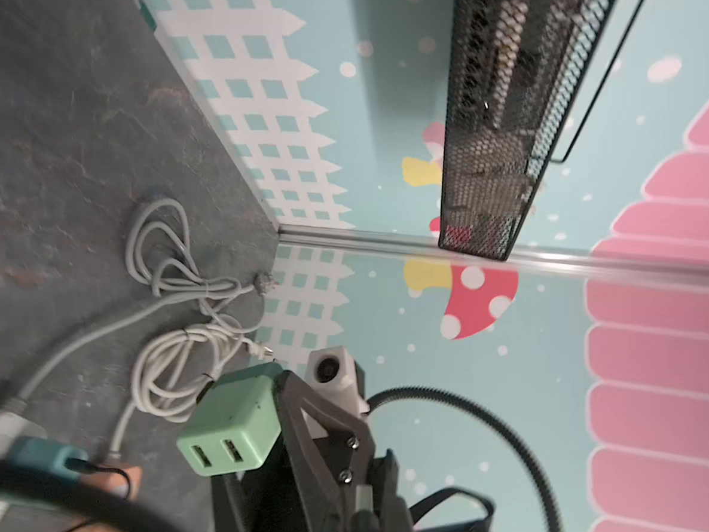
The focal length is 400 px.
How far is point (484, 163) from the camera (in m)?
0.34
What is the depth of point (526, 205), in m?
0.37
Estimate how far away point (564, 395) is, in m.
0.73
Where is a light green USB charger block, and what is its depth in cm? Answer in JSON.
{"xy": [229, 437], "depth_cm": 18.1}
